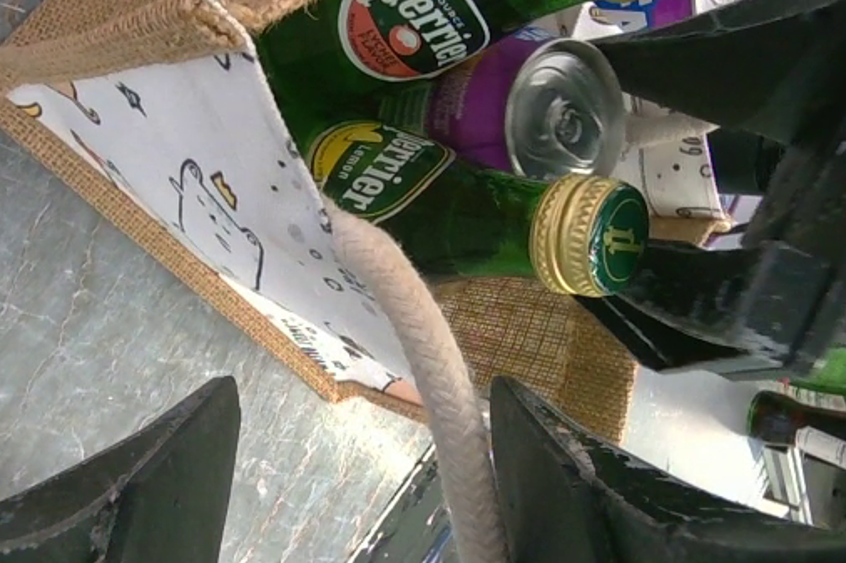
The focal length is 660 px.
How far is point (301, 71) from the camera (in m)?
0.21
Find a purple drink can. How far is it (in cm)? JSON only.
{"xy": [534, 109], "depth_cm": 20.0}
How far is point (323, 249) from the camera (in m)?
0.14
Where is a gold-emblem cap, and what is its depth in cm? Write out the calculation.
Position in the image: (589, 223)
Edge pixels: (582, 295), (596, 177)
Apparent size = √((596 - 582)² + (295 - 177)²) = 119 px
Physical size ≈ 2.6 cm
Depth = focal length × physical size / apparent size = 660 × 2.6 / 119 = 14.4 cm
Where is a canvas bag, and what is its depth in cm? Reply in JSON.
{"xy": [129, 81], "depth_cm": 14.8}
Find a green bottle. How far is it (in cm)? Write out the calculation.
Position in the image: (467, 219)
Edge pixels: (442, 278), (471, 163)
Apparent size = √((471 - 442)² + (278 - 163)²) = 119 px
Physical size ≈ 3.1 cm
Depth = focal length × physical size / apparent size = 660 × 3.1 / 119 = 17.2 cm
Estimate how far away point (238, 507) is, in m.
0.32
